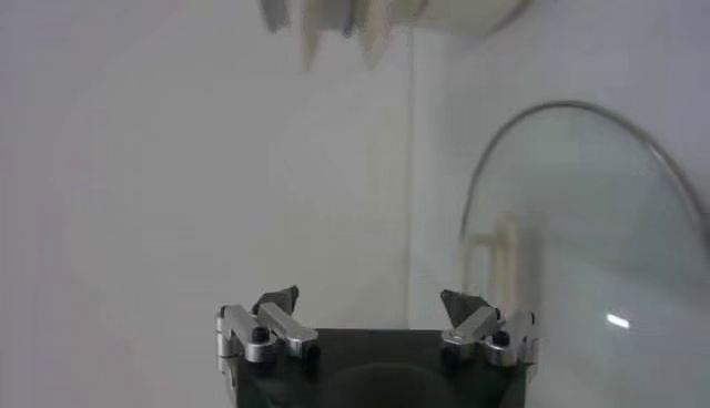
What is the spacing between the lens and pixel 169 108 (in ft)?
2.072

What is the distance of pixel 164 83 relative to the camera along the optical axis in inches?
24.66

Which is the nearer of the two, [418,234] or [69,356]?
[418,234]

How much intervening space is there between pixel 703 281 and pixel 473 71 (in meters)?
0.311

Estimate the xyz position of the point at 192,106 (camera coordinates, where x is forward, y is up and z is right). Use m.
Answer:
(0.633, 0.179, -0.283)

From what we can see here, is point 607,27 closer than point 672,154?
No

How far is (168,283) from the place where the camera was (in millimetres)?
666

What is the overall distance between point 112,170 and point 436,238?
22.29 inches

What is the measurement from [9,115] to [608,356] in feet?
2.872

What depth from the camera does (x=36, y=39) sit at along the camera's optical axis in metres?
0.600

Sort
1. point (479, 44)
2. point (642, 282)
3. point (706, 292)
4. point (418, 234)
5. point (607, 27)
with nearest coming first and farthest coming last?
point (706, 292), point (642, 282), point (607, 27), point (479, 44), point (418, 234)

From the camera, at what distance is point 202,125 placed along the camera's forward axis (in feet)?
2.094

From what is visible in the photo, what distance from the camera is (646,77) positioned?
0.209m

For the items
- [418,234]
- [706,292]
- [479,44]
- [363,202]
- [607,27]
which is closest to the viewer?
[706,292]

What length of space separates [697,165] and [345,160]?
51.8 centimetres

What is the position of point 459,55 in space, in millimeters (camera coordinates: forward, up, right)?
(453, 191, 130)

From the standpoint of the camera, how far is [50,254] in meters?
0.650

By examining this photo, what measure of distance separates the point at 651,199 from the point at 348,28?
0.241 meters

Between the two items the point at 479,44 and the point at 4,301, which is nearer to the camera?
the point at 479,44

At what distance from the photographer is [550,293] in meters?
0.291

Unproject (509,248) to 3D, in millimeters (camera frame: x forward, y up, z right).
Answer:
(268, -28, 114)

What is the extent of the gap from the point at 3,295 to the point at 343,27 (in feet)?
2.561

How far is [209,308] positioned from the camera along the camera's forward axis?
2.216ft
